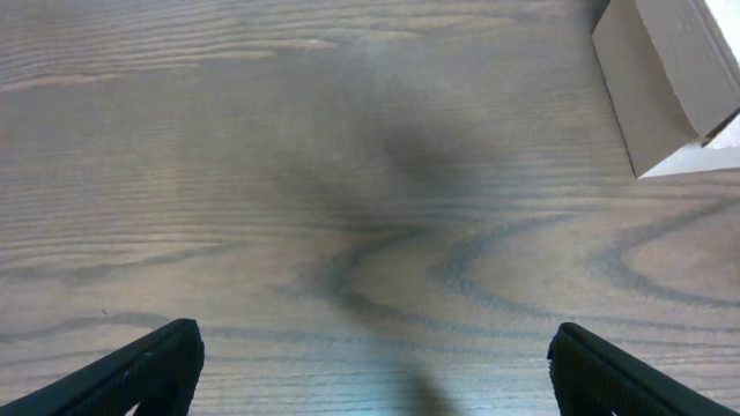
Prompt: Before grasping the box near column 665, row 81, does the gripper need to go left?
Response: no

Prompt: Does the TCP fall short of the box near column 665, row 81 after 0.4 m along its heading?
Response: no

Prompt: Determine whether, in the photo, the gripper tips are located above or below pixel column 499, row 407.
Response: above

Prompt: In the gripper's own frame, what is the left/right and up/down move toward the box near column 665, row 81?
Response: 0.183 m to the right / 0.041 m up

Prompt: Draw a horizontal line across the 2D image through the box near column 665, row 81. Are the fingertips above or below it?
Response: below

